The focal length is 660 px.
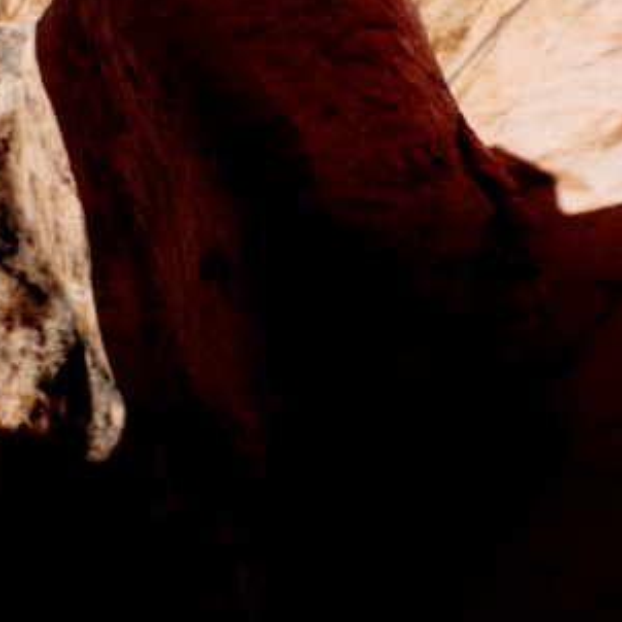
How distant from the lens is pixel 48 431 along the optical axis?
512 cm

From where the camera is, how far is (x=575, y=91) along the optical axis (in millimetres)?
6281

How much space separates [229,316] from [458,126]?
1.44m

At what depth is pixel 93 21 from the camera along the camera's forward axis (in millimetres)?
3455

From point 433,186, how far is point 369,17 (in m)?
0.86

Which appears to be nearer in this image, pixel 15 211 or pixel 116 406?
pixel 116 406

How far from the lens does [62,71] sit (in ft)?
13.8

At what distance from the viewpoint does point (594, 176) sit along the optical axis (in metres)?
5.28

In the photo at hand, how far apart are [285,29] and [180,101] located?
0.59 m

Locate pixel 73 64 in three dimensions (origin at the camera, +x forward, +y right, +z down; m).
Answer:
(4.08, -1.48, -1.54)

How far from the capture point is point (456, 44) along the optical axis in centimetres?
953

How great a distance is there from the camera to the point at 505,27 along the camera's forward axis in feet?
27.7

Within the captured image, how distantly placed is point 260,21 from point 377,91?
642mm

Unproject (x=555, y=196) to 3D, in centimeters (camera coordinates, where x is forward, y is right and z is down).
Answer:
(538, 204, -96)

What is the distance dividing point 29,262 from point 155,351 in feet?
7.04

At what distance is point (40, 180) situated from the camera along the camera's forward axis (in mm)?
5080

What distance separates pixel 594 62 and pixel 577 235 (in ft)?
8.53

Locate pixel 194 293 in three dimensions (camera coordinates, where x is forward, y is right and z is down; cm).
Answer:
(330, -58, -10)

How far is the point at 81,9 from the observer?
363cm

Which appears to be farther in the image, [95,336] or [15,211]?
[15,211]
